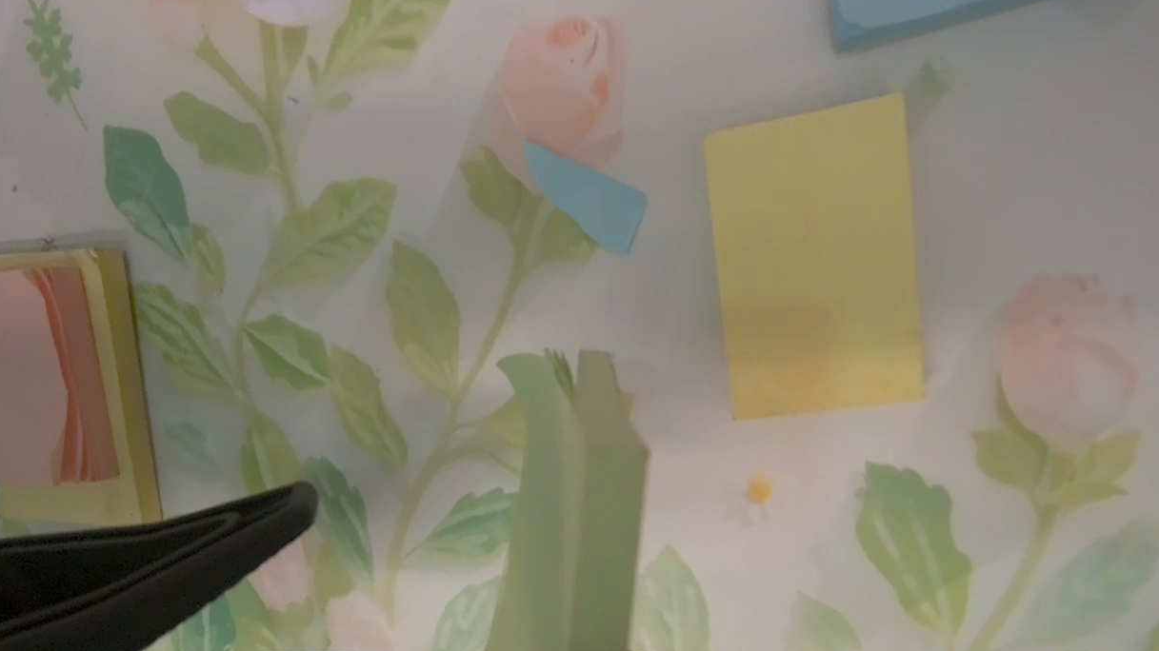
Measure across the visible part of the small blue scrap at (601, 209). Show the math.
Physical size ~ 3.7 cm
Edge pixels: (534, 180), (639, 226)
Size in the image = sqrt((639 - 534)**2 + (226 - 180)**2) = 115 px
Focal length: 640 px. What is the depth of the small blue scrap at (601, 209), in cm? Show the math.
Distance = focal length * physical size / size in the image = 640 * 3.7 / 115 = 20.6 cm
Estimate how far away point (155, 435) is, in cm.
26.2
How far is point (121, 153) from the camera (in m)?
0.245
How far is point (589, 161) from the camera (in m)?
0.202
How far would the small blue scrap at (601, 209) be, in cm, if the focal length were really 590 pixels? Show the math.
Distance = focal length * physical size / size in the image = 590 * 3.7 / 115 = 19.0 cm
